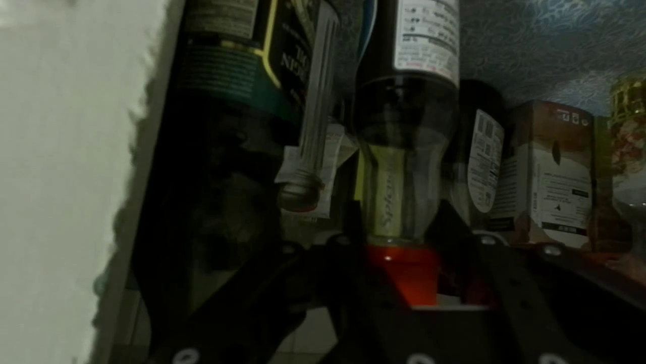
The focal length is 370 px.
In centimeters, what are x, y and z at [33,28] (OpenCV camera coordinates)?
(-6.7, -3.5, 8.4)

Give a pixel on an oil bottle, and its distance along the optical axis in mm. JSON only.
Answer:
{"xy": [227, 66], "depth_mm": 140}

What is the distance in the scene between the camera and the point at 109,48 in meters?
0.090

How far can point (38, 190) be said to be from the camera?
3.22 inches

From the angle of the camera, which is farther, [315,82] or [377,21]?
[315,82]

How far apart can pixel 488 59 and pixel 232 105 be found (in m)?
0.230

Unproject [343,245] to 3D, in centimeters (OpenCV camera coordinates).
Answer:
(0.6, 2.1, 12.3)

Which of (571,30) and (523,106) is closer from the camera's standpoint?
(571,30)

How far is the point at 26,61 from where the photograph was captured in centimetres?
8.3

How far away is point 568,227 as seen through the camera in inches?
12.73

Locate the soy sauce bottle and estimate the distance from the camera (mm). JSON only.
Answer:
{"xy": [401, 116], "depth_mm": 144}

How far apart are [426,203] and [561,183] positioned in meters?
0.246

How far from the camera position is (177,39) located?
145 millimetres

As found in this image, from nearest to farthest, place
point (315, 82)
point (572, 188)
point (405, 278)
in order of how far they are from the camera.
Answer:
point (405, 278) < point (315, 82) < point (572, 188)

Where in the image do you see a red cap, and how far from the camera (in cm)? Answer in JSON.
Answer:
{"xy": [419, 278], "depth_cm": 13.9}

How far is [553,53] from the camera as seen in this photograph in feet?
0.882

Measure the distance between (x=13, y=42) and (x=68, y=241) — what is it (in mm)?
46

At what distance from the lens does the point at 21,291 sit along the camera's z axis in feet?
0.258

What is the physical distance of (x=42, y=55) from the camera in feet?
0.278

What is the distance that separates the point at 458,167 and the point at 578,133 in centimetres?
13.3
